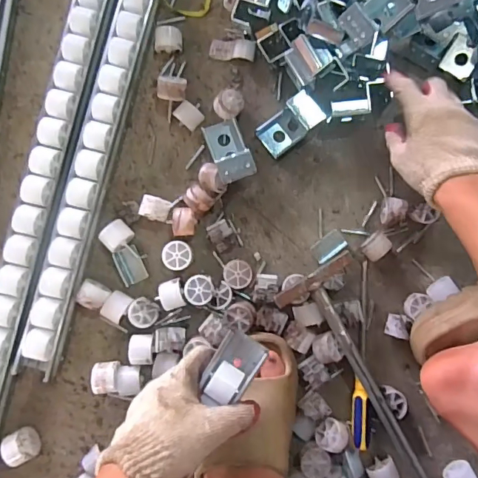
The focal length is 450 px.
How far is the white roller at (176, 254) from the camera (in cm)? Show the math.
Opposite edges: (160, 256), (192, 256)
Actual span ~ 3.9 cm
Span in pixels = 192 - 160 = 32 px
Depth = focal length * actual span / span in pixels = 450 * 3.9 / 32 = 54.8 cm
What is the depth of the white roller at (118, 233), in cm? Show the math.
Opposite edges: (104, 246), (127, 225)
Actual span ~ 3.8 cm
Span in pixels = sqrt((127 - 104)**2 + (246 - 225)**2) = 31 px
Depth = focal length * actual span / span in pixels = 450 * 3.8 / 31 = 55.2 cm
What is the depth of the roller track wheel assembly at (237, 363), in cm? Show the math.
Opposite edges: (251, 337), (209, 405)
Actual span ~ 7.9 cm
Span in pixels = sqrt((251 - 209)**2 + (405 - 337)**2) = 80 px
Depth = focal length * actual span / span in pixels = 450 * 7.9 / 80 = 44.4 cm
